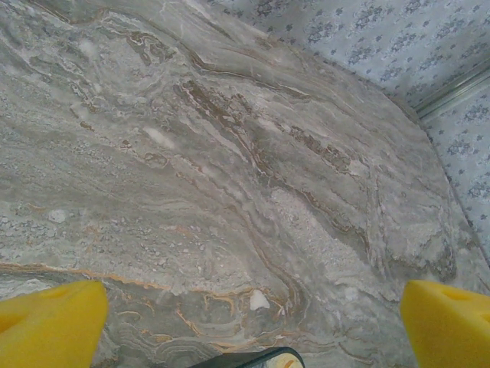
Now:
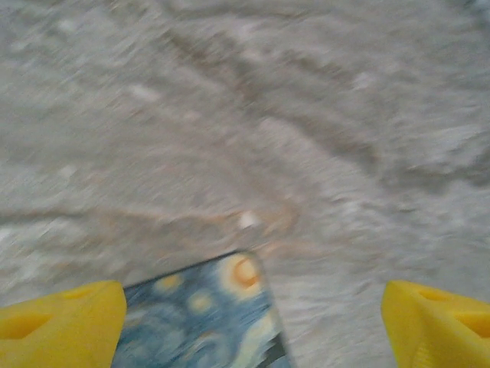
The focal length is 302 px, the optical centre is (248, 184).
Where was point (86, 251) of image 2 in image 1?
hidden
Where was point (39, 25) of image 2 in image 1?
[56, 39]
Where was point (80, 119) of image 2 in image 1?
[86, 153]
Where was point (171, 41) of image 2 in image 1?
[194, 91]
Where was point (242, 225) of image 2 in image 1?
[253, 306]
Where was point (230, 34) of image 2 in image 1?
[248, 99]
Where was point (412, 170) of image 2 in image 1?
[395, 260]
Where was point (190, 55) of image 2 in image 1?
[211, 109]
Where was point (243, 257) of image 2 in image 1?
[290, 359]
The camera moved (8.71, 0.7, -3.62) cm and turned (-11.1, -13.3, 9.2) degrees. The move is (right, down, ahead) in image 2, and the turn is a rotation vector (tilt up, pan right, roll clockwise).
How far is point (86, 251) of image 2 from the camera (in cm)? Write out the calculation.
In image 1: hidden, so can't triangulate
Depth ≈ 26.0 cm
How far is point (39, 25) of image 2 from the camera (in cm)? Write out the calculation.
In image 1: (56, 39)
Lens distortion: small
Corrected for the turn = (56, 39) rotated by (11.1, 13.3, -9.2) degrees = (105, 11)
Shift in x = 105 − 39 = 66 px
Pixels from centre = 105 − 248 = -143 px
Depth = (focal length × move right − pixels from centre × move ahead) / shift = (302 × 8.71 − (-143) × (-3.62)) / 66 = (2630.42 − 517.66) / 66 = 2112.76 / 66 = 32.0 cm
